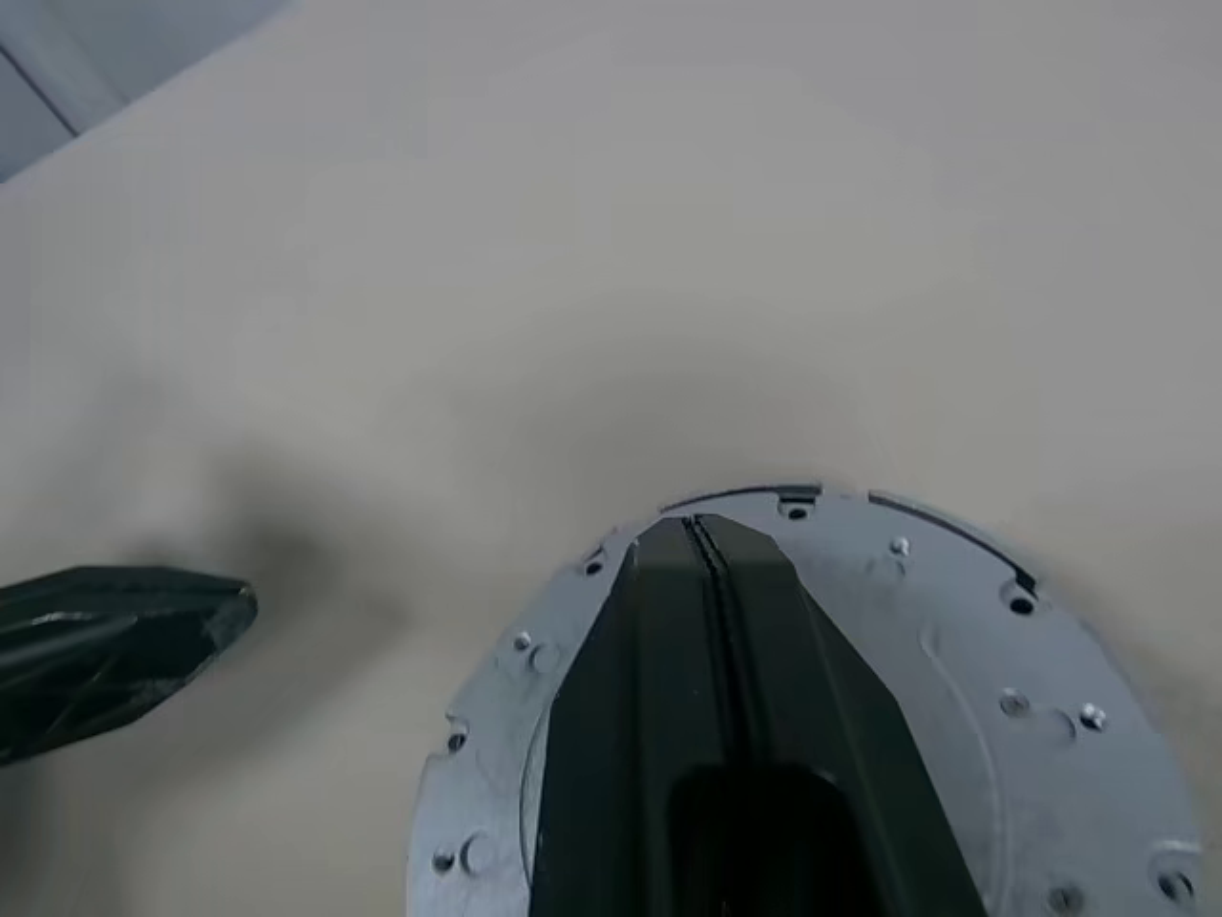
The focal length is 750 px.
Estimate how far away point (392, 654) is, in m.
0.160
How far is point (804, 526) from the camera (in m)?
0.112
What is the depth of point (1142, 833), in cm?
7.7
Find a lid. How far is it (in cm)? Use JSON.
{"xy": [993, 707], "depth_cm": 8.8}
